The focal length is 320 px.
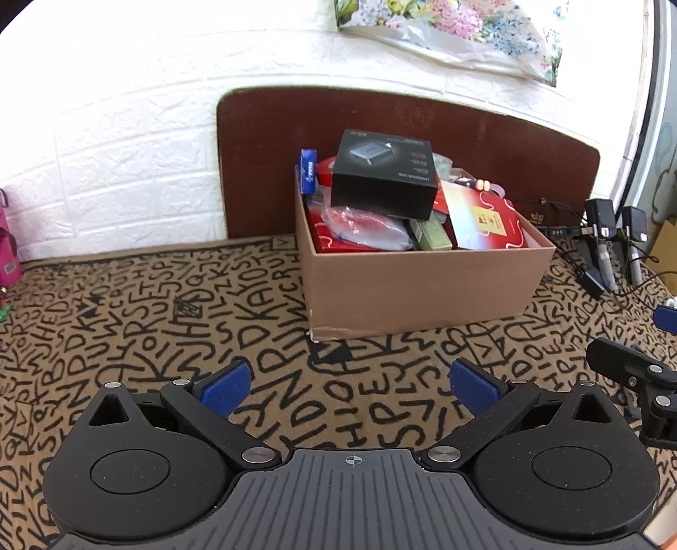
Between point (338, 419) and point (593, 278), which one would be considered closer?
point (338, 419)

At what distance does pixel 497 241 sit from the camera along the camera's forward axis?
360 millimetres

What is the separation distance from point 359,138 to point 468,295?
0.713ft

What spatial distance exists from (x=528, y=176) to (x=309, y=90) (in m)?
0.480

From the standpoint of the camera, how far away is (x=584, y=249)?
52.4 centimetres

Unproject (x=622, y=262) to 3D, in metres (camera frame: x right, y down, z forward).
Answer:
(0.629, -0.059, 0.529)

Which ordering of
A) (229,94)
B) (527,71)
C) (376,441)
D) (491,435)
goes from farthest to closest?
(527,71) → (229,94) → (376,441) → (491,435)

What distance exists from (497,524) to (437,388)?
0.948 ft

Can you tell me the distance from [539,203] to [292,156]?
555mm

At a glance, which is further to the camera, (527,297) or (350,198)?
(527,297)

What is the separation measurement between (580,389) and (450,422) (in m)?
0.227

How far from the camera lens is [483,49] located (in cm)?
39.0

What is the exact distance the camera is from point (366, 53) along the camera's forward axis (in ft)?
1.314

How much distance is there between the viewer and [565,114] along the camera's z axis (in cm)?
53.0

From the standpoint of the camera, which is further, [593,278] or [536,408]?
[593,278]

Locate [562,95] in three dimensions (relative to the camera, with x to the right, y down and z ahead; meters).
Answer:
(0.481, -0.436, 0.497)

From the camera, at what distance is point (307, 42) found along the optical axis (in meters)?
0.370

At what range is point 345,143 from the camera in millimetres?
314

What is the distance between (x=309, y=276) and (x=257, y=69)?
13.33 inches

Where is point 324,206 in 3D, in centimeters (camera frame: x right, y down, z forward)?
(-2.7, -8.3, 31.6)

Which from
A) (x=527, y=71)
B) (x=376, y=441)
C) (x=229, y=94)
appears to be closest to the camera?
(x=376, y=441)

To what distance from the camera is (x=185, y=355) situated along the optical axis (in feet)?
1.038

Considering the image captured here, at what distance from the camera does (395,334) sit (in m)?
0.371
